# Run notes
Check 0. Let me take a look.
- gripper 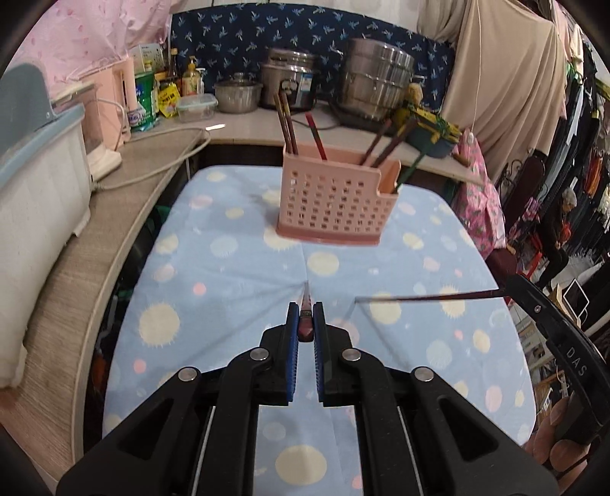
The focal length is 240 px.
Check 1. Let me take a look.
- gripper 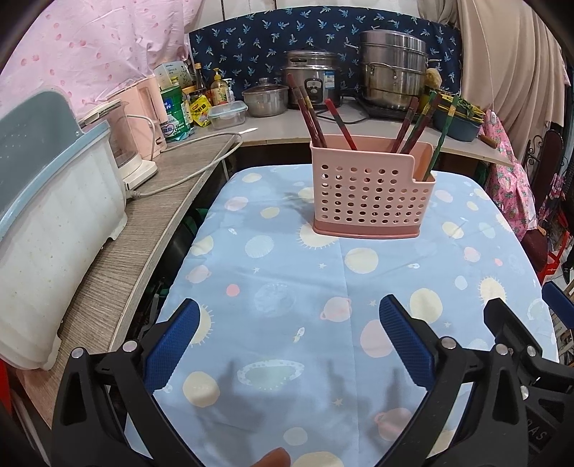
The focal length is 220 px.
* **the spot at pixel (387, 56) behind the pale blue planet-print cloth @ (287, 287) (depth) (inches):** 9
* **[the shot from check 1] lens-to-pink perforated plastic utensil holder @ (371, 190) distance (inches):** 11
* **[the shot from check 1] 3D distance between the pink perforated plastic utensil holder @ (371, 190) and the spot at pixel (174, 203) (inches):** 13
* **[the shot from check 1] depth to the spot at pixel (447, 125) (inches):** 9
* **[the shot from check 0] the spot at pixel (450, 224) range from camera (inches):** 20
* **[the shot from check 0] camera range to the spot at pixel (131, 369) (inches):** 8
